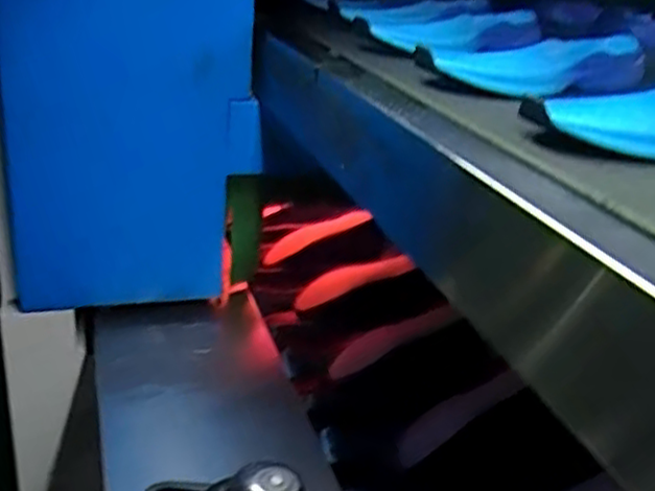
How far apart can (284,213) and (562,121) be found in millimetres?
884

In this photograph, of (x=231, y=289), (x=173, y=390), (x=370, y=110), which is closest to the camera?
(x=370, y=110)

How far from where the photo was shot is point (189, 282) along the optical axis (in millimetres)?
1169

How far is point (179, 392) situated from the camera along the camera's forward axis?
0.852 metres

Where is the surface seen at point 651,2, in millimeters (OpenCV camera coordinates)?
(514, -386, 1200)

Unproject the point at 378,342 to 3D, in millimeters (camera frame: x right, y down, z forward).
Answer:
(70, 133, 1034)

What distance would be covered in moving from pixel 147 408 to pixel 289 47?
46.5 centimetres

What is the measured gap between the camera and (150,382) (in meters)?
0.851

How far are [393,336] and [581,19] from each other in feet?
1.937

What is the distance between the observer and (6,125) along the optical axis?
0.856 metres

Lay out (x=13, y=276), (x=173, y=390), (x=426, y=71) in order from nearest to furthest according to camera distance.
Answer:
(x=426, y=71) → (x=173, y=390) → (x=13, y=276)

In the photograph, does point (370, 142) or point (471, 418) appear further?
point (471, 418)

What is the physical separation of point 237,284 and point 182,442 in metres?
0.327

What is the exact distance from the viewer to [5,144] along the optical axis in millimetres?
869

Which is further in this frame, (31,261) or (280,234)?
(280,234)

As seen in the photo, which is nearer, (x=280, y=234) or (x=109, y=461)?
(x=109, y=461)

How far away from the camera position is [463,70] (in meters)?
0.684

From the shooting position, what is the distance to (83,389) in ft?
3.271

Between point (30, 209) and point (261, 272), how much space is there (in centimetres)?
39.5

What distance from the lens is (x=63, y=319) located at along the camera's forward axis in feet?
3.155

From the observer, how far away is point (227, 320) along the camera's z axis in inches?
41.94

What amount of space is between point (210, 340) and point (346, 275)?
283 millimetres

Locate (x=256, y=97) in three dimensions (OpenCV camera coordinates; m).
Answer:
(-0.091, -0.189, 0.949)
